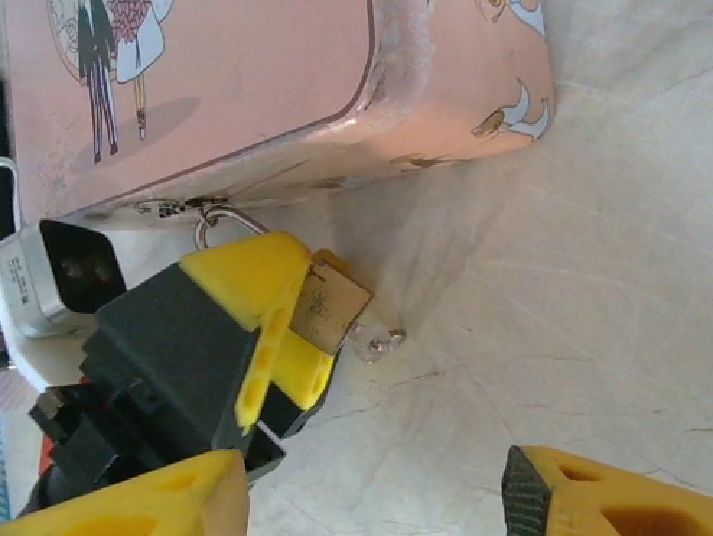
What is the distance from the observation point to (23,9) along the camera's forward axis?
0.871 ft

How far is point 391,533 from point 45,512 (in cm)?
19.9

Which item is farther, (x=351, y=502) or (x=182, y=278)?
(x=351, y=502)

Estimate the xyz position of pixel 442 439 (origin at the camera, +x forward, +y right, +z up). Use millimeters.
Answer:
(221, 34, -67)

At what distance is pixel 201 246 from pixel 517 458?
17.3 cm

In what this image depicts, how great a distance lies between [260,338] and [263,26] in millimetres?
88

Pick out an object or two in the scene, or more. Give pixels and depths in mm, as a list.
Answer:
- padlock [332,305]: 229 mm

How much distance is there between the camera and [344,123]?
129 millimetres

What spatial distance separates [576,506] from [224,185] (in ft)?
0.505

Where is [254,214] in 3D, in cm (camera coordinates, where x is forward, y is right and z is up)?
(29.4, -5.2, 2.8)

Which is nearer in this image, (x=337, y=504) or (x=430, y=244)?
(x=430, y=244)

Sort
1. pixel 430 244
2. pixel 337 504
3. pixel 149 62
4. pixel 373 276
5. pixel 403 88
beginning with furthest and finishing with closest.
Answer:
pixel 337 504, pixel 373 276, pixel 430 244, pixel 149 62, pixel 403 88

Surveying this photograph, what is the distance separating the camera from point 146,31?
0.616 ft

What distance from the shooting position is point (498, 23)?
0.503ft

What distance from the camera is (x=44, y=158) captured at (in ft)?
0.849

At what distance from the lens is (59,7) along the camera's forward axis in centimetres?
23.7

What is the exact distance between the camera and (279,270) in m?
0.184

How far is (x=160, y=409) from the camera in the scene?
0.175 m
